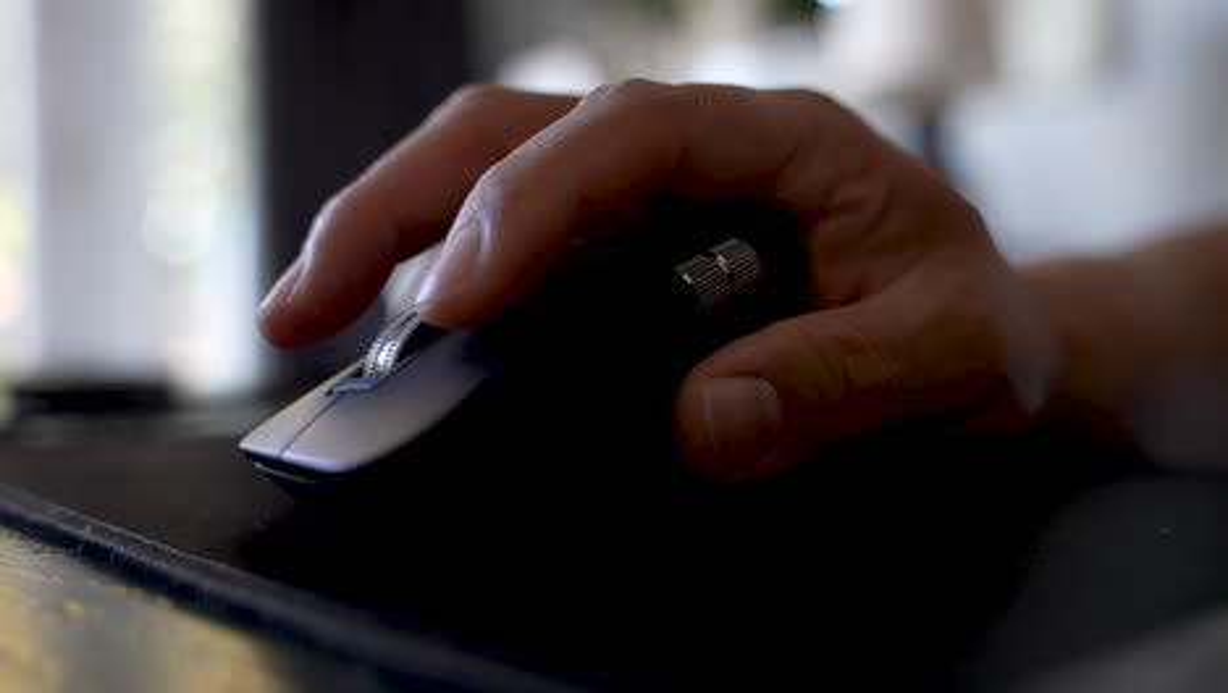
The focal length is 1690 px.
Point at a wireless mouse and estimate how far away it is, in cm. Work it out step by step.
Location: (549, 363)
Opposite edges: (276, 479), (801, 253)
Size in the image = sqrt((801 - 276)**2 + (479 - 253)**2) = 572 px
Real size ~ 9.5 cm
Distance = focal length * real size / size in the image = 1690 * 9.5 / 572 = 28.1 cm
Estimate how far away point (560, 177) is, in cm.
28.8
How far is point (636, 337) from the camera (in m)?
0.286
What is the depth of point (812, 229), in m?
0.337
